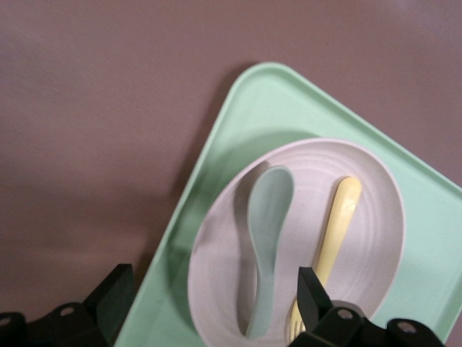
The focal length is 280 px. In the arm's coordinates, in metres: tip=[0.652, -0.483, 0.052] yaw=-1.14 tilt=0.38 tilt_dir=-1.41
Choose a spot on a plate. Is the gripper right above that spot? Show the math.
Plate: pixel (221, 275)
Spot straight below the gripper: (199, 254)
Offset right in the picture ≈ 0.018 m
Offset up in the picture ≈ -0.023 m
Picture right, in the arm's axes = (cos(yaw), sin(yaw)) = (cos(-1.14), sin(-1.14)) = (0.418, -0.909)
Picture up, in the arm's axes = (-sin(yaw), cos(yaw)) = (0.909, 0.418)
Move = offset right × picture right + offset up × picture up = 0.018 × (0.418, -0.909) + (-0.023) × (0.909, 0.418) = (-0.013, -0.026) m
Target = tip + move = (0.652, -0.483) + (-0.013, -0.026) = (0.639, -0.509) m
Distance to move = √((-0.013)² + (-0.026)²) = 0.029 m
Lined up (within 0.02 m)? 0.029 ≥ 0.02, so no
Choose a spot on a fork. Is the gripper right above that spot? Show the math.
Fork: pixel (349, 191)
Spot straight below the gripper: (199, 254)
Offset right in the picture ≈ 0.128 m
Offset up in the picture ≈ 0.034 m
Picture right, in the arm's axes = (cos(yaw), sin(yaw)) = (cos(-1.14), sin(-1.14)) = (0.418, -0.909)
Picture up, in the arm's axes = (-sin(yaw), cos(yaw)) = (0.909, 0.418)
Move = offset right × picture right + offset up × picture up = 0.128 × (0.418, -0.909) + 0.034 × (0.909, 0.418) = (0.084, -0.102) m
Target = tip + move = (0.652, -0.483) + (0.084, -0.102) = (0.736, -0.585) m
Distance to move = √(0.084² + (-0.102)²) = 0.132 m
Lined up (within 0.02 m)? 0.132 ≥ 0.02, so no
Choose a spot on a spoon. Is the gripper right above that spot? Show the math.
Spoon: pixel (271, 193)
Spot straight below the gripper: (199, 254)
Offset right in the picture ≈ 0.055 m
Offset up in the picture ≈ 0.041 m
Picture right, in the arm's axes = (cos(yaw), sin(yaw)) = (cos(-1.14), sin(-1.14)) = (0.418, -0.909)
Picture up, in the arm's axes = (-sin(yaw), cos(yaw)) = (0.909, 0.418)
Move = offset right × picture right + offset up × picture up = 0.055 × (0.418, -0.909) + 0.041 × (0.909, 0.418) = (0.060, -0.033) m
Target = tip + move = (0.652, -0.483) + (0.060, -0.033) = (0.712, -0.516) m
Distance to move = √(0.060² + (-0.033)²) = 0.068 m
Lined up (within 0.02 m)? 0.068 ≥ 0.02, so no
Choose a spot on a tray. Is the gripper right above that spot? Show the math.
Tray: pixel (273, 108)
Spot straight below the gripper: (199, 254)
Offset right in the picture ≈ 0.066 m
Offset up in the picture ≈ 0.102 m
Picture right, in the arm's axes = (cos(yaw), sin(yaw)) = (cos(-1.14), sin(-1.14)) = (0.418, -0.909)
Picture up, in the arm's axes = (-sin(yaw), cos(yaw)) = (0.909, 0.418)
Move = offset right × picture right + offset up × picture up = 0.066 × (0.418, -0.909) + 0.102 × (0.909, 0.418) = (0.120, -0.017) m
Target = tip + move = (0.652, -0.483) + (0.120, -0.017) = (0.772, -0.500) m
Distance to move = √(0.120² + (-0.017)²) = 0.121 m
Lined up (within 0.02 m)? 0.121 ≥ 0.02, so no
